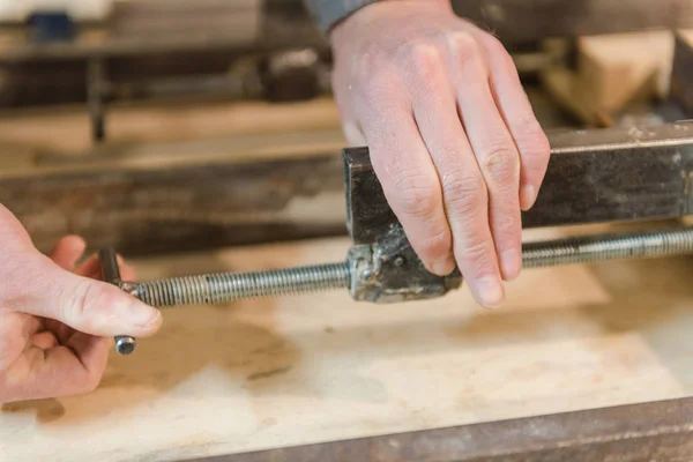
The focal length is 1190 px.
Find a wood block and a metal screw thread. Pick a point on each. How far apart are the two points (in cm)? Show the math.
Wood block: at (613, 74), depth ~ 79.4 cm
Metal screw thread: at (243, 285), depth ~ 58.8 cm
Difference across the image ~ 26.5 cm
Depth difference = 79.4 - 58.8 = 20.6 cm
Distance = sqrt(difference across the image**2 + depth difference**2) = sqrt(26.5**2 + 20.6**2) = 33.6 cm
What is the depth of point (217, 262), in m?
0.719
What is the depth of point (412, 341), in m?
0.641
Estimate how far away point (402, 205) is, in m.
0.538
